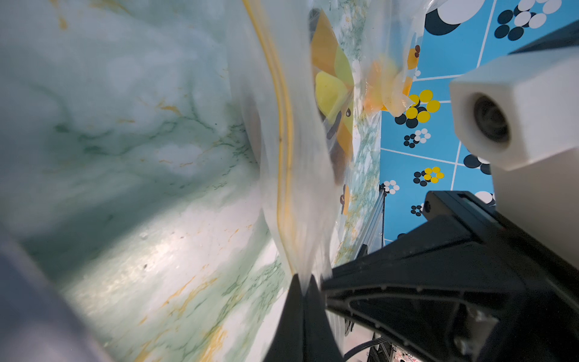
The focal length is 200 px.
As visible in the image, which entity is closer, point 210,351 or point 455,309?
point 455,309

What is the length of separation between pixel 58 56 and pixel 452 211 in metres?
0.191

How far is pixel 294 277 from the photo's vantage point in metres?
0.089

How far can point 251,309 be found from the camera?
0.553ft

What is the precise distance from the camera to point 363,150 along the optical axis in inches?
16.09

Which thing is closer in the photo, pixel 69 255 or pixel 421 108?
pixel 69 255

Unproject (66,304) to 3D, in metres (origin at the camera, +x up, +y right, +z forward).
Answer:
(-0.047, -0.086, 0.075)

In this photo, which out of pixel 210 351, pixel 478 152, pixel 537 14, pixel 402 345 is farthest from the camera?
pixel 537 14

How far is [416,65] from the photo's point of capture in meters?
0.317

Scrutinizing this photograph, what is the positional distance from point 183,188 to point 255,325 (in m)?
0.138

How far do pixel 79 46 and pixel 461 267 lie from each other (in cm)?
17.5

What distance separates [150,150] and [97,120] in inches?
0.80

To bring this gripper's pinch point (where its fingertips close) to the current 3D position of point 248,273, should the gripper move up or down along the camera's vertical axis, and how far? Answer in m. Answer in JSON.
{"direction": "down", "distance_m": 0.027}

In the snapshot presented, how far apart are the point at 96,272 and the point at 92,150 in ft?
0.150

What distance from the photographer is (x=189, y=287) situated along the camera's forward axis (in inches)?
4.63

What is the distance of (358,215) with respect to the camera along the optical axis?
1.430 ft

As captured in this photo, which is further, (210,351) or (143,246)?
(210,351)

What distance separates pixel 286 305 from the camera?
74mm

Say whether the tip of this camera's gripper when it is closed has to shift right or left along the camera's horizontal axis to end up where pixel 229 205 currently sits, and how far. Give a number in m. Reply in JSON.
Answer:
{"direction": "left", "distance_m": 0.047}

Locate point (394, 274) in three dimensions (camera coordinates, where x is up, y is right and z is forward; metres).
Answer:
(-0.048, 0.047, 0.100)

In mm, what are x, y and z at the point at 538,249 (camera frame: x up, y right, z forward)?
(-35, 112, 95)

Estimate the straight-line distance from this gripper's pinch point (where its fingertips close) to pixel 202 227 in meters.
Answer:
0.066

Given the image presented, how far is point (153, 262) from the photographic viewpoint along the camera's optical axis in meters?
0.100

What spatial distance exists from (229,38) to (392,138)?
0.548 metres

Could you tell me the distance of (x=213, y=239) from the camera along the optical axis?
0.129 metres

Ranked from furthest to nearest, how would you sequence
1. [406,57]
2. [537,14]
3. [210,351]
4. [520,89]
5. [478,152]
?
[537,14] → [406,57] → [210,351] → [478,152] → [520,89]

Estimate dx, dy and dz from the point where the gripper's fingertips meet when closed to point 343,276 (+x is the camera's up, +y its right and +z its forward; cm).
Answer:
(-0.3, 2.4, 1.4)
